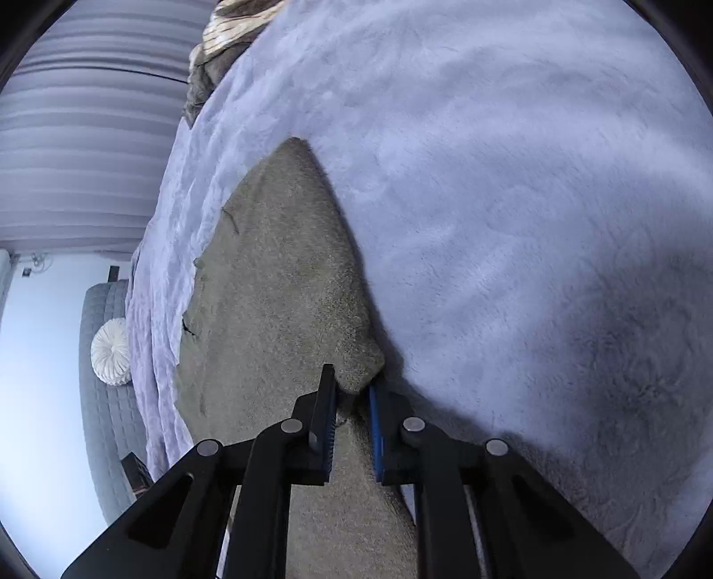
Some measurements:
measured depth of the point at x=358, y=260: 5 in
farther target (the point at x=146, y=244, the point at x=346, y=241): the point at x=146, y=244
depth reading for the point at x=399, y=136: 4 in
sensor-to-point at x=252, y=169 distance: 7 in
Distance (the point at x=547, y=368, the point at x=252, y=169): 8 in
